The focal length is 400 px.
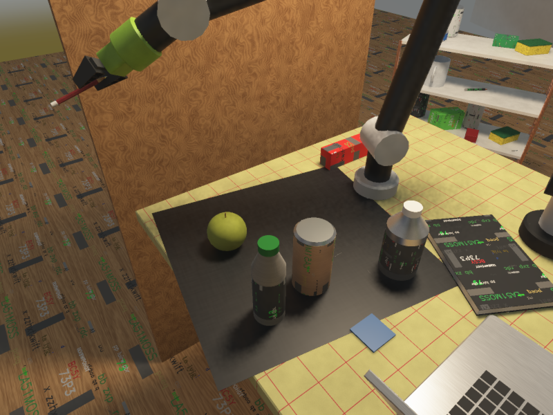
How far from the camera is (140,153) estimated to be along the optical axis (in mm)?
997

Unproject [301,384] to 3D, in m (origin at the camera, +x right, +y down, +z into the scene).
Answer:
(0.034, 0.243, 0.557)

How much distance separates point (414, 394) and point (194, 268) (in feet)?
1.33

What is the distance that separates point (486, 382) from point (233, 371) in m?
0.34

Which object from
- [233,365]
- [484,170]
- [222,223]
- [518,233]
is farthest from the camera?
[484,170]

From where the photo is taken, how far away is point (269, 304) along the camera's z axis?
0.60 metres

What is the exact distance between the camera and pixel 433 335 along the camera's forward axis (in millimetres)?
619

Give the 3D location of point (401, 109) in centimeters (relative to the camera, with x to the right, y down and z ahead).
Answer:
(24.0, -18.8, 77.9)

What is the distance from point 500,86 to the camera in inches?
66.30

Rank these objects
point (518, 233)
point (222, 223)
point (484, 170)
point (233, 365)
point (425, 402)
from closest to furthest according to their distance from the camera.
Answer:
point (425, 402)
point (233, 365)
point (222, 223)
point (518, 233)
point (484, 170)

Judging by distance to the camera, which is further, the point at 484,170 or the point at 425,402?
the point at 484,170

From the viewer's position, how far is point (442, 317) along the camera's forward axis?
64.6 cm

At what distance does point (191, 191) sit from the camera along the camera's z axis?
0.91 m

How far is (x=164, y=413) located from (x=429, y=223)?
1069 millimetres

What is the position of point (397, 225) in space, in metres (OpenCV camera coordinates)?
(0.197, 0.029, 0.656)

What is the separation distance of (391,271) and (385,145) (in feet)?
0.85

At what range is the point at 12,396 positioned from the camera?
4.504 feet

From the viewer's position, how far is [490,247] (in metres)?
0.75

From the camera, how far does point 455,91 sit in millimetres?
1642

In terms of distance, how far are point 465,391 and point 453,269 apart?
224mm

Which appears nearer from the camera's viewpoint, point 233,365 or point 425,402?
point 425,402

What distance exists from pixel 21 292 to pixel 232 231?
1.46 meters

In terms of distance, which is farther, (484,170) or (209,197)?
(484,170)
